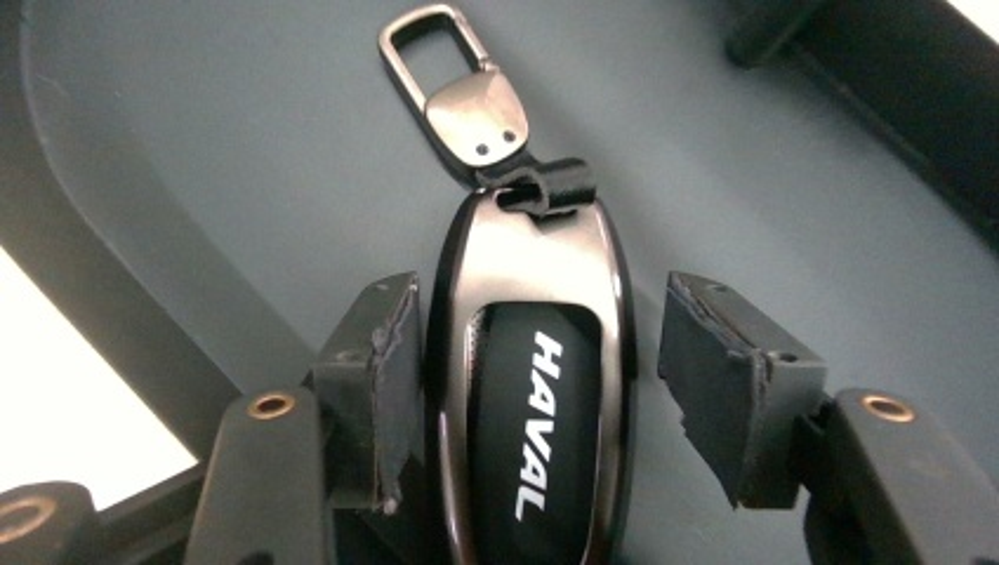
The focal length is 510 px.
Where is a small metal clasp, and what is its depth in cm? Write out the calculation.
Pixel: (472, 114)
Edges: (417, 112), (491, 61)
Size in pixels = √((491 − 417)² + (112 − 61)²) = 90 px
Actual size ≈ 2.1 cm
Depth = focal length × actual size ÷ size in pixels = 510 × 2.1 ÷ 90 = 11.9 cm
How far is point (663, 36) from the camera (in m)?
0.12
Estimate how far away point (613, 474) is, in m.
0.08
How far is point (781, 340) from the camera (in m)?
0.07
